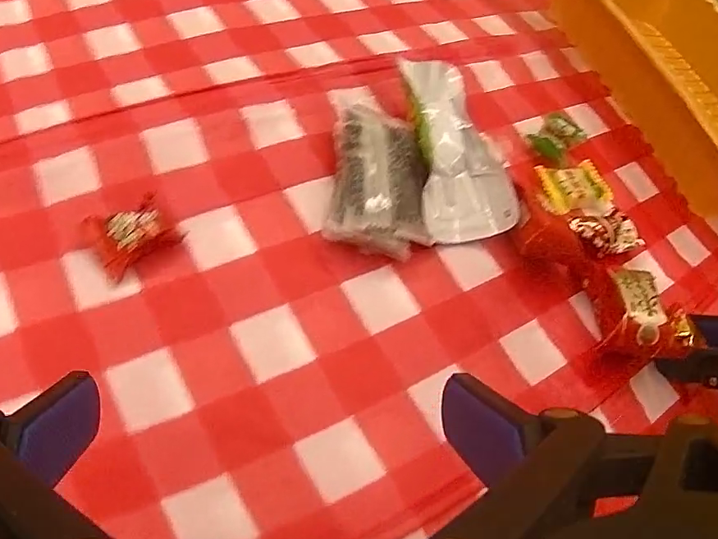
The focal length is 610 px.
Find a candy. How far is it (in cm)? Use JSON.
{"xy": [121, 240], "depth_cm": 25.4}
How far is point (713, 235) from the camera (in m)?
0.34
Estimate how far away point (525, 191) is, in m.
0.29
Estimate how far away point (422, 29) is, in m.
0.41
